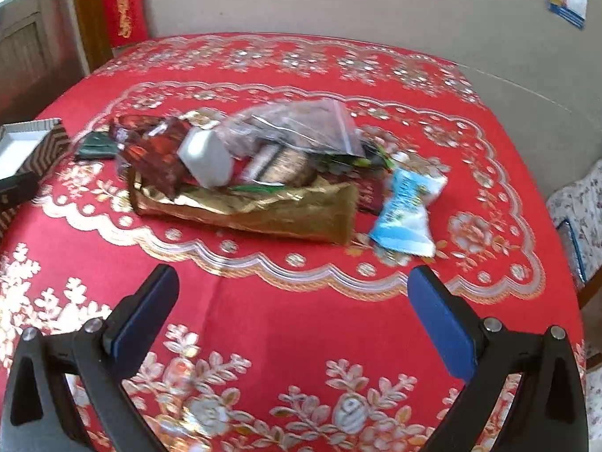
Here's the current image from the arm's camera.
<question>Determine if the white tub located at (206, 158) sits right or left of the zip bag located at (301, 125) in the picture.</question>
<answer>left</answer>
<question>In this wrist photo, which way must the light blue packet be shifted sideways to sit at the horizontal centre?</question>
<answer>left</answer>
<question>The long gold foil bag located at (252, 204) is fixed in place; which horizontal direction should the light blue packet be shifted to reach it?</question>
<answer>left</answer>
